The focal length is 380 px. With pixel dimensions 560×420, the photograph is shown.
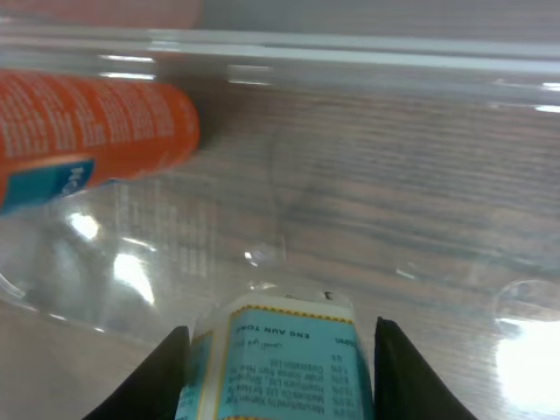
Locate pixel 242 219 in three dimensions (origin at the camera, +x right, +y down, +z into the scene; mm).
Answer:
(-14, 3, 134)

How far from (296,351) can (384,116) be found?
7.2cm

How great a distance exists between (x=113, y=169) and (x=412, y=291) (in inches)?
3.83

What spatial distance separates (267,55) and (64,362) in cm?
17.8

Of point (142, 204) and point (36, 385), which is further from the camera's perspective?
point (36, 385)

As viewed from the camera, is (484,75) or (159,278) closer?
(484,75)

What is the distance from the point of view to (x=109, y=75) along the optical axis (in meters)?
0.13

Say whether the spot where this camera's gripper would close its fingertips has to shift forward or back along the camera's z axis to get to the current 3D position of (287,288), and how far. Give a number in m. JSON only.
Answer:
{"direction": "forward", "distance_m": 0.042}

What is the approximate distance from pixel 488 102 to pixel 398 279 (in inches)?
2.30

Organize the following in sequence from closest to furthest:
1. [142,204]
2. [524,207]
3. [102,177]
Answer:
[102,177] → [524,207] → [142,204]

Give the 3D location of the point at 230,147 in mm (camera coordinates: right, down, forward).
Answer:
(-17, -21, 127)

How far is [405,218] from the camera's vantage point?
11.9 centimetres

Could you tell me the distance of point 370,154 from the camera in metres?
0.12

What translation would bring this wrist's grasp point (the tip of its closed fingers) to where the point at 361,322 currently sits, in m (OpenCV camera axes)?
(0.033, 0.005, 0.038)

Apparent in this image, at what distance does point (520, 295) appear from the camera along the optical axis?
116 millimetres

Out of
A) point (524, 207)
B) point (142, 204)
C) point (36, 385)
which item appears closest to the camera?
point (524, 207)

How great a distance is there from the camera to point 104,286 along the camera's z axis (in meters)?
0.16

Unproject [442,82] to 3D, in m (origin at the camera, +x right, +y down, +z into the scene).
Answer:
(0.045, -0.035, 0.106)

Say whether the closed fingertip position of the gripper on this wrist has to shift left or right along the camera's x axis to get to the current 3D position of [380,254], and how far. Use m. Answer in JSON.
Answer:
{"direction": "right", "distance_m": 0.037}

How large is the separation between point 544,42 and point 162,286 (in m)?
0.15

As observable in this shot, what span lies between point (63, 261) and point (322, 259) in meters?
0.12

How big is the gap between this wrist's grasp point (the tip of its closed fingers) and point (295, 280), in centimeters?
4.2

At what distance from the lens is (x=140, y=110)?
9.5cm

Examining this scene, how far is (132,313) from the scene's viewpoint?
161mm

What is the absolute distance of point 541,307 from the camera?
4.56 inches

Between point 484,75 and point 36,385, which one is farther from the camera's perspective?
point 36,385

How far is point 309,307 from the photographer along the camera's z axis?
0.273ft
